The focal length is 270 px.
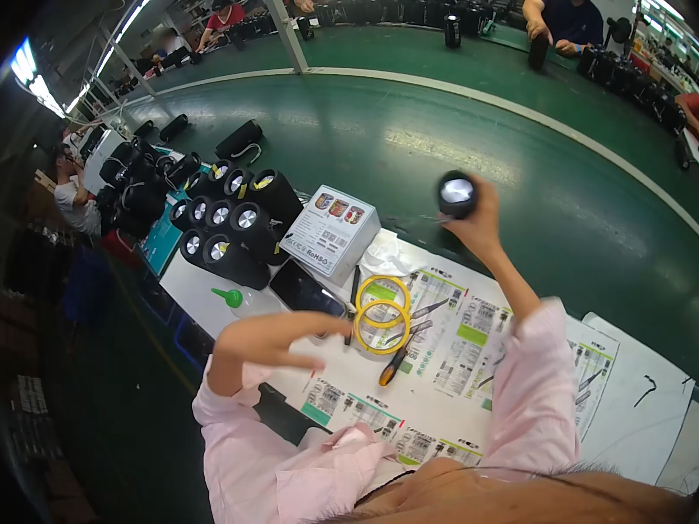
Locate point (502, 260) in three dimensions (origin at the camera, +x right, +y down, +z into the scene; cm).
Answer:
(21.6, -0.3, 33.6)

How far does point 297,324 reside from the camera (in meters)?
0.268

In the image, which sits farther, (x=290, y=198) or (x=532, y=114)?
(x=532, y=114)

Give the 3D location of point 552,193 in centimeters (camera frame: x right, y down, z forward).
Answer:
(44.8, -15.6, 45.4)

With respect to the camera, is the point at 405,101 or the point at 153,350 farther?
the point at 153,350

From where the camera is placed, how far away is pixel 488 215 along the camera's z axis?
353mm

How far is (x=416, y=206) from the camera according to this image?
0.523 meters

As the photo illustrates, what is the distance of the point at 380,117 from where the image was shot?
0.655m

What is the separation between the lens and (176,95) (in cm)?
128.7

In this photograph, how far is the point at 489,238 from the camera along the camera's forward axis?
34.9cm

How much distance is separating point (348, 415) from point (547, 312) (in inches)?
14.15

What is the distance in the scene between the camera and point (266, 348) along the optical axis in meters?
0.256

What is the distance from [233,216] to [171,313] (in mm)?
1036

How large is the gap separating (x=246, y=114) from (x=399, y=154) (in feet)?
2.118

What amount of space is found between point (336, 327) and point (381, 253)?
22.9cm

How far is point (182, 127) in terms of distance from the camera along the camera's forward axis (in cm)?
96.4

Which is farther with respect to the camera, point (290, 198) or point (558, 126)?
point (558, 126)

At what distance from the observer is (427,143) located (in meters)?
0.583

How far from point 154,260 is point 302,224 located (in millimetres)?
583

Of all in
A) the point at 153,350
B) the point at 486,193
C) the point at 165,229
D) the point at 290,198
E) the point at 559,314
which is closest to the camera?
the point at 559,314

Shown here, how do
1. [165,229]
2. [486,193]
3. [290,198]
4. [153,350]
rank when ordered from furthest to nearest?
[153,350], [165,229], [290,198], [486,193]

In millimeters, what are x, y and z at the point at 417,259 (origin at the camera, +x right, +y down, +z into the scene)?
(123, -6, 472)

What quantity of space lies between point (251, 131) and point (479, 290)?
75.3 cm
